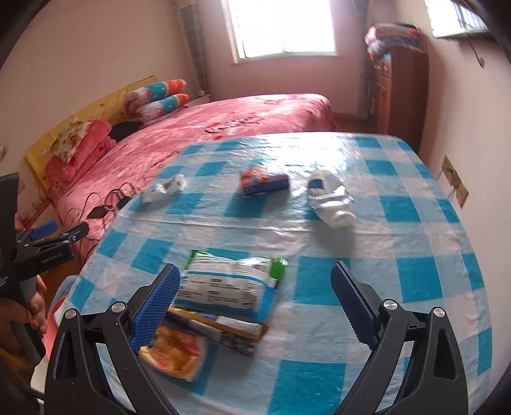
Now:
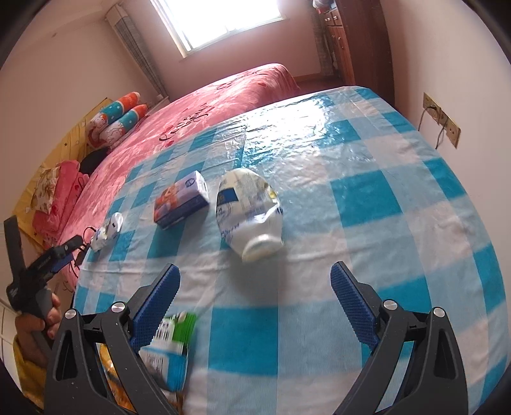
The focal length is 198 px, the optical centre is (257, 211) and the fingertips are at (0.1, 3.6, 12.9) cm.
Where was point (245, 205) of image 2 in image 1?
[328, 193]
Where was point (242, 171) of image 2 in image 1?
[328, 172]
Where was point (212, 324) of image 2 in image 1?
[299, 268]
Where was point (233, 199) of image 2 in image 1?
[320, 187]
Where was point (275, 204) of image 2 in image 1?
[349, 197]
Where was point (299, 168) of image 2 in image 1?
[357, 182]
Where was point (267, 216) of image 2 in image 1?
[347, 202]
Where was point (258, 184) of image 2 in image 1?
[337, 183]
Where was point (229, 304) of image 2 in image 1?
[314, 254]
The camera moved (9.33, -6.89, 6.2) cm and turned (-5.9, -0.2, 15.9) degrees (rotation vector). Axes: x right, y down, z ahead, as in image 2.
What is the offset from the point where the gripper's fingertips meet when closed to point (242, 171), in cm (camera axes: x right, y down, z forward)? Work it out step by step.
In image 1: (328, 172)
Lens distortion: too large to triangulate
Depth by eye ≈ 19.2 cm
Right of the camera = (x - centre x) * depth / focal length = (242 - 257) * 19.2 / 198 = -1.5 cm
Down from the camera = (y - centre y) * depth / focal length = (171 - 211) * 19.2 / 198 = -3.9 cm
From the fingertips = (right, down, depth) - fingertips = (-1.5, -3.9, 19.2) - (0.1, 3.6, 12.9) = (-1.6, -7.5, 6.3) cm
Would the fingertips close on that exact spot? no
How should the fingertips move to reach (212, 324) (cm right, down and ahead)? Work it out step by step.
In image 1: (299, 268)
Lens distortion: too large to triangulate
Depth by eye ≈ 14.1 cm
Right of the camera ≈ -3.7 cm
Down from the camera ≈ 9.4 cm
From the fingertips = (right, down, depth) - fingertips = (-3.7, 9.4, 14.1) - (0.1, 3.6, 12.9) = (-3.8, 5.8, 1.2) cm
Would the fingertips close on that exact spot? no
